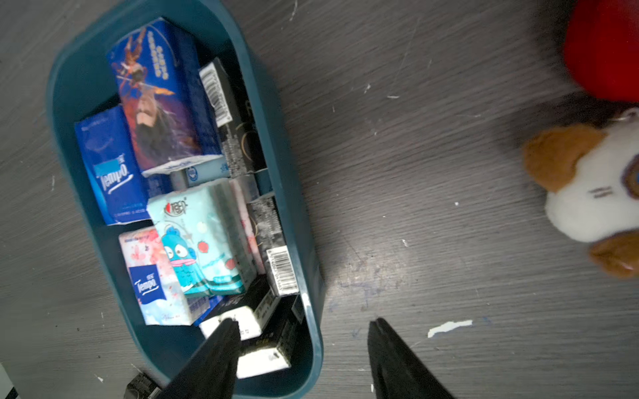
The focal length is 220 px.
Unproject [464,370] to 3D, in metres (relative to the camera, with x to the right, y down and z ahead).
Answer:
(0.124, 0.127, 0.178)

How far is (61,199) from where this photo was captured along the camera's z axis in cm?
28.9

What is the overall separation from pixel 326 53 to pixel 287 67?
0.031m

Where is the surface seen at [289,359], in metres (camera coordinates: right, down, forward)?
(-0.012, 0.096, 0.145)

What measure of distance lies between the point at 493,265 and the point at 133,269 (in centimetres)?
26.7

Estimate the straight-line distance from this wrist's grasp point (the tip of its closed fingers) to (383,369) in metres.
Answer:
0.032

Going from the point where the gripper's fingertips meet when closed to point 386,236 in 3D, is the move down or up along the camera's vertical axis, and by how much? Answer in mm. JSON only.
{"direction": "up", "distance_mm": 25}

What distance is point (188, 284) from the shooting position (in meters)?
0.163

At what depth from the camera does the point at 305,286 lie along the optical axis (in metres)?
0.125

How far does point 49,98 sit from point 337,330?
27.1 cm

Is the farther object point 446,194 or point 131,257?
point 131,257

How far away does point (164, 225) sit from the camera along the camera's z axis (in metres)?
0.152

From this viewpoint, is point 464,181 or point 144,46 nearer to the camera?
point 144,46

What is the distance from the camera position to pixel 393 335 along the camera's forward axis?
77mm

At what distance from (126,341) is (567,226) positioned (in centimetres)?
47.9

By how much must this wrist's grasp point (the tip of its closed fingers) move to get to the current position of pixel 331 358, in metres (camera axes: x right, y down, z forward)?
(0.021, 0.092, 0.121)

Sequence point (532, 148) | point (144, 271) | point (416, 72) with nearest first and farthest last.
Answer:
point (532, 148) < point (416, 72) < point (144, 271)

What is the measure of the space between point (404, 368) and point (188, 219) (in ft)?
0.450

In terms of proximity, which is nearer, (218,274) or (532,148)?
(532,148)

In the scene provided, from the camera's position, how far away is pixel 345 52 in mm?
152

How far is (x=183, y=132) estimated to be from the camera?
13.2 cm

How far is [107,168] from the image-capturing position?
15.8 cm

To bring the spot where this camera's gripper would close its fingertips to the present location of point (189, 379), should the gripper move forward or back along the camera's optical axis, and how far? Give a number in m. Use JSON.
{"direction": "back", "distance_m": 0.035}

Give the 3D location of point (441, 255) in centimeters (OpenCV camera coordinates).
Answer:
(9.7, 3.7, 16.4)

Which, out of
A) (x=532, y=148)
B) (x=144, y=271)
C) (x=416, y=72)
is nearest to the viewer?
(x=532, y=148)

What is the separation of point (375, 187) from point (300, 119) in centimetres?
7.5

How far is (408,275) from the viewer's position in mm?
175
